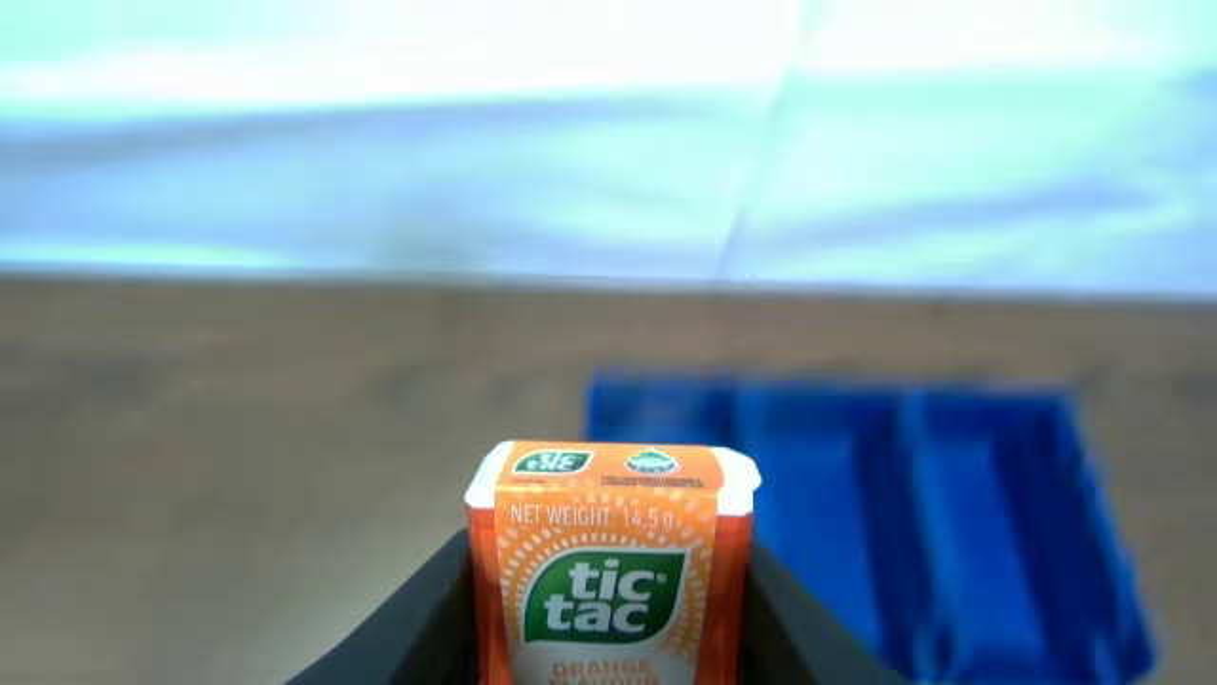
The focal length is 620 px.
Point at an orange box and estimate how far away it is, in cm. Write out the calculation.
Position in the image: (611, 524)
Edge pixels: (474, 563), (746, 563)
Apparent span = 746 − 474 = 272 px
Actual span ≈ 3.5 cm
Depth = focal length × actual span ÷ apparent span = 620 × 3.5 ÷ 272 = 8.0 cm
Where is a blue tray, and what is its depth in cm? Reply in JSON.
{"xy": [936, 524], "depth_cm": 33.7}
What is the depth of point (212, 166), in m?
0.396
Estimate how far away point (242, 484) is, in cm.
42.2
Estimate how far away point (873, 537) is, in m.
0.399
